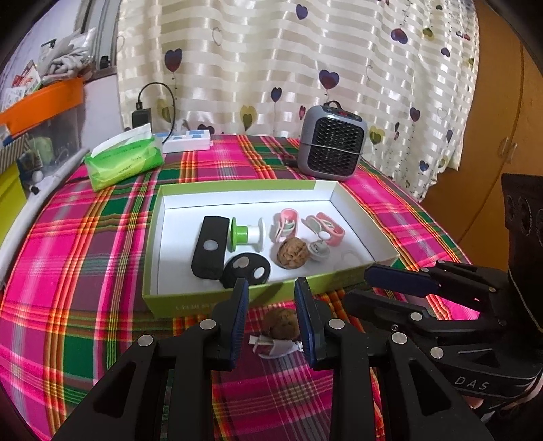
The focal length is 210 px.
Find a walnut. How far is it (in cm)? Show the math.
Location: (293, 253)
Edge pixels: (277, 258), (307, 248)
Size in the image = √((307 - 277)² + (258 - 248)²) = 32 px
Real size ≈ 3.1 cm
Distance = focal length · real size / size in the image = 210 · 3.1 / 32 = 20.3 cm
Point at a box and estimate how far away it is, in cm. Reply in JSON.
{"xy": [182, 198], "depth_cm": 23.4}
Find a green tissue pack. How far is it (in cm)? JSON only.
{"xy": [115, 164], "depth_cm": 25.4}
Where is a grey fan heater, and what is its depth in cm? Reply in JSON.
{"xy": [332, 136], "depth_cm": 31.8}
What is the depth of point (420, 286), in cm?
12.3
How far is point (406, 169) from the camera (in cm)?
80.8
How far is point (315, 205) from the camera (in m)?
0.295
